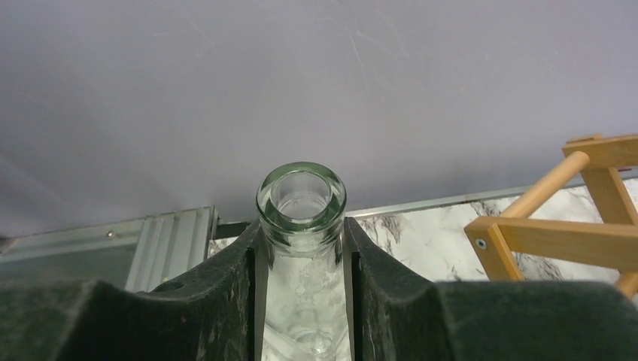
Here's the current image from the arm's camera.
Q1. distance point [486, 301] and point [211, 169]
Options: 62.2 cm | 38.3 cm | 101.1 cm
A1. 38.3 cm

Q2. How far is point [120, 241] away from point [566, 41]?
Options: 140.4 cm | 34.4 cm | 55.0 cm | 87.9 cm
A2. 55.0 cm

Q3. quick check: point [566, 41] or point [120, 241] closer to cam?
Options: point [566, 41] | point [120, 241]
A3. point [566, 41]

